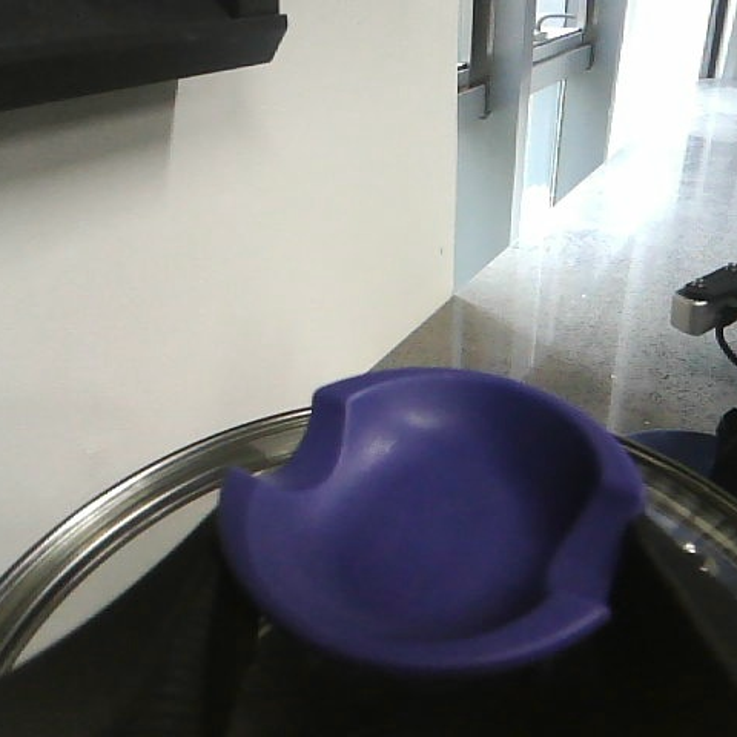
What does the blue bowl @ x=444, y=518 measure across? My estimate is 5.2 cm.
Along the viewing direction, how far away is the blue bowl @ x=444, y=518? Roughly 11.7 cm.
